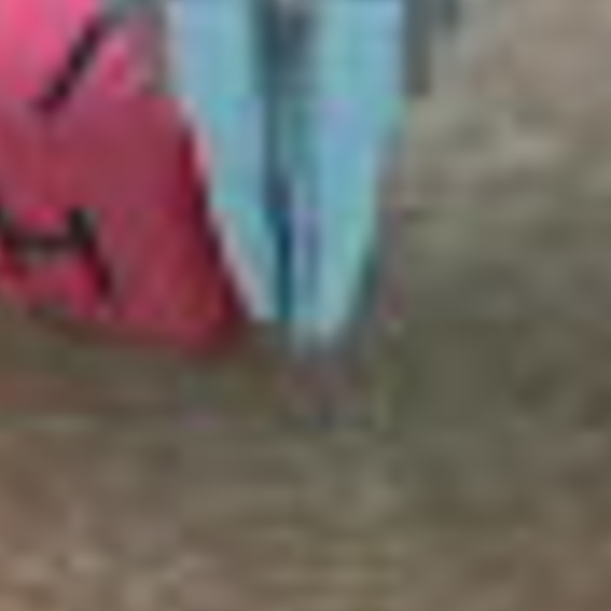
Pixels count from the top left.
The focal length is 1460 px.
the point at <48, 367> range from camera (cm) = 19.8
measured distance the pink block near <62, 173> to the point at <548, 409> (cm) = 6.8
